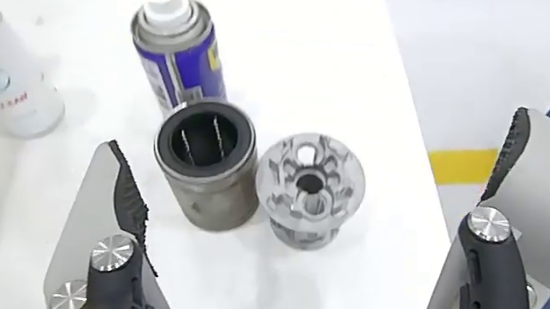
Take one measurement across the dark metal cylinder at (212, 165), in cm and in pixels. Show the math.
Physical size ≈ 4.4 cm
Endpoints: (161, 167), (256, 164)
Size in pixels = sqrt((256 - 161)^2 + (167 - 164)^2) = 95 px
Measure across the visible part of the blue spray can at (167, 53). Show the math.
Physical size ≈ 4.0 cm
Endpoints: (140, 60), (216, 43)
Size in pixels = sqrt((216 - 140)^2 + (60 - 43)^2) = 78 px
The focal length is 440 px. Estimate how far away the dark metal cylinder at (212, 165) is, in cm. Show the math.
Distance = focal length * physical size / size in pixels = 440 * 4.4 / 95 = 20.4 cm
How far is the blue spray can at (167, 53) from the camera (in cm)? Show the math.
Distance = focal length * physical size / size in pixels = 440 * 4.0 / 78 = 22.6 cm
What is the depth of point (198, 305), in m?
0.244
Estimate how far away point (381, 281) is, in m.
0.256
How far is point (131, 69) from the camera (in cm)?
33.5
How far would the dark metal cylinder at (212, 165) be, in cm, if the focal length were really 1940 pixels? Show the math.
Distance = focal length * physical size / size in pixels = 1940 * 4.4 / 95 = 89.9 cm
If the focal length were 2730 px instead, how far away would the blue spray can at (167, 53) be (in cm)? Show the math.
Distance = focal length * physical size / size in pixels = 2730 * 4.0 / 78 = 140.0 cm
